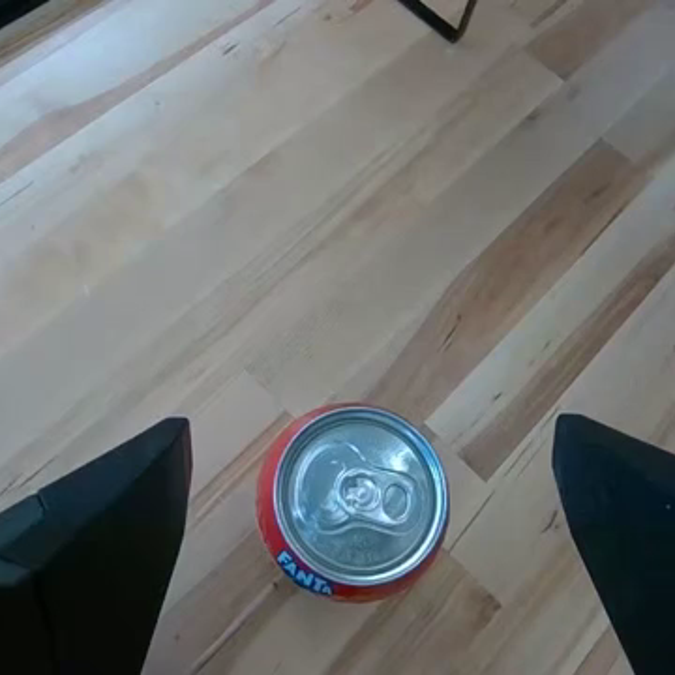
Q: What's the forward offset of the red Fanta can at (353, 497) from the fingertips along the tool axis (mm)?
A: Around 63 mm forward.
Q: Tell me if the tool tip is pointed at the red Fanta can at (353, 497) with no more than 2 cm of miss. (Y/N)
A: N
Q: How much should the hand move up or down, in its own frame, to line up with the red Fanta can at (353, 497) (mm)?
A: It's 53 mm down in the gripper's frame.
